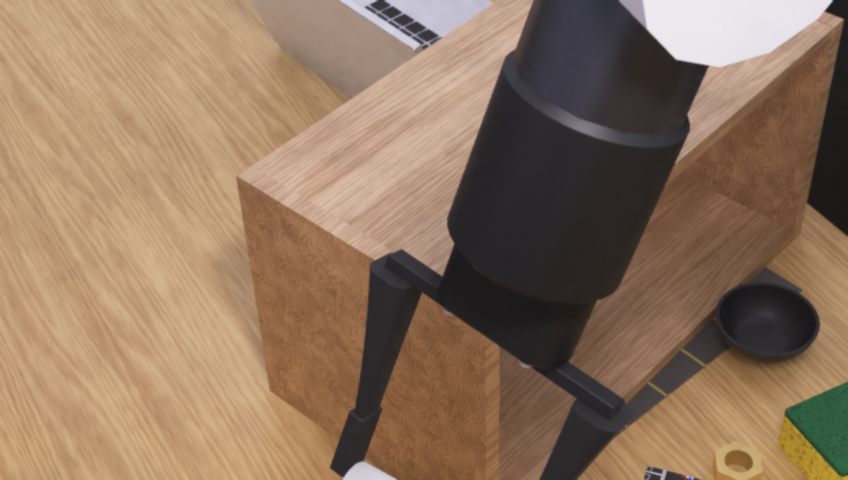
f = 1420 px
Estimate depth: the surface at [161, 430]. Use meters. Format: JSON
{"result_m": 1.08}
The surface at [331, 20] farther than the nut at [739, 458] by (meters)? Format: JSON
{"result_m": 0.20}
How far does the camera sit from the bowl at [767, 322] (meters)? Format: JSON
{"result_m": 1.13}
